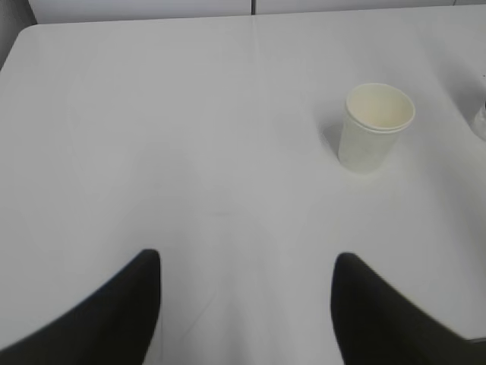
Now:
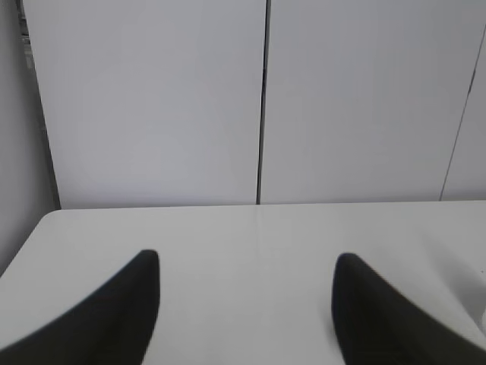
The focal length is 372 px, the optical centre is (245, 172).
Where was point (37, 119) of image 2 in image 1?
out of view
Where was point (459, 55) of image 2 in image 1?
out of view
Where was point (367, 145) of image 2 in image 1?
out of view
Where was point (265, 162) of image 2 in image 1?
out of view
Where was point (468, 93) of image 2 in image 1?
out of view
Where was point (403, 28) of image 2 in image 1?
out of view
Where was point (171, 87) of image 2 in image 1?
out of view
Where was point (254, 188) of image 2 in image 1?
out of view
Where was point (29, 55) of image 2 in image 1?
out of view
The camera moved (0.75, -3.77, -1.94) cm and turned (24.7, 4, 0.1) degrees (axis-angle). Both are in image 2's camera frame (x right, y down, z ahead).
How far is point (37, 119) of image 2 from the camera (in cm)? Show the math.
Match in image 1: out of view, so can't triangulate
Estimated depth ≈ 60.6 cm
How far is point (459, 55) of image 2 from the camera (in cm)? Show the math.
Match in image 1: out of view, so can't triangulate
Estimated depth ≈ 60.4 cm
